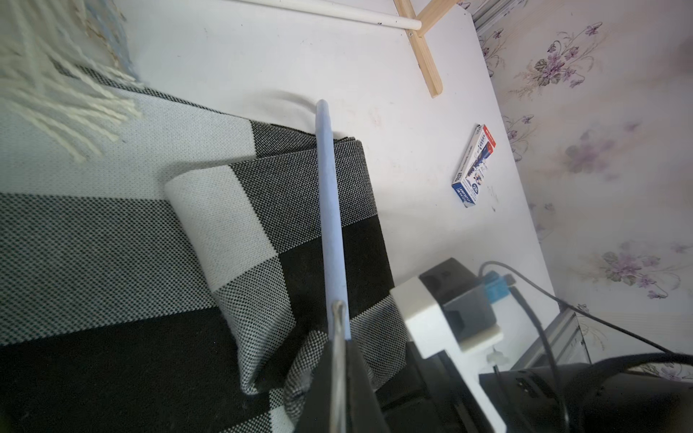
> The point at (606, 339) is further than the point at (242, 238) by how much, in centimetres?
The depth of the point at (606, 339) exceeds that of the point at (242, 238) by 37.7 centimeters.
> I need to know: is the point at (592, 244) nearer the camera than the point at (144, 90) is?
nope
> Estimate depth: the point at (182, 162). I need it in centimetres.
The distance between the lens and the point at (182, 162) is 18.0 centimeters.
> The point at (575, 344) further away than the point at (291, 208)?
yep
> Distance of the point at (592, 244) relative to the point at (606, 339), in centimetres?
The actual distance between the point at (606, 339) and the point at (592, 244) is close to 20.5 centimeters.
